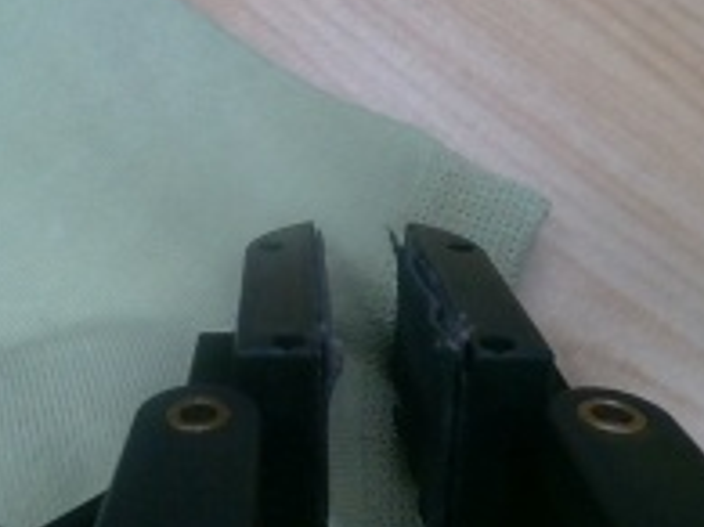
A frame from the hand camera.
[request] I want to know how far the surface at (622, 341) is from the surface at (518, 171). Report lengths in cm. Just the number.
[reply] 3.1
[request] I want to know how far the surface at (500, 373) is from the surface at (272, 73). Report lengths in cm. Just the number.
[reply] 7.6
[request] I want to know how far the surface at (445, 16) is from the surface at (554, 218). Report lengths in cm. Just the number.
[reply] 4.2
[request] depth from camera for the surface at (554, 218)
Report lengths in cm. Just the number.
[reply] 12.6
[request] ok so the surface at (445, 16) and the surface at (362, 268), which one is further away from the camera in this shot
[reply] surface at (445, 16)
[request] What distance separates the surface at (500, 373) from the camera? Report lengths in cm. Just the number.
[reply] 7.5
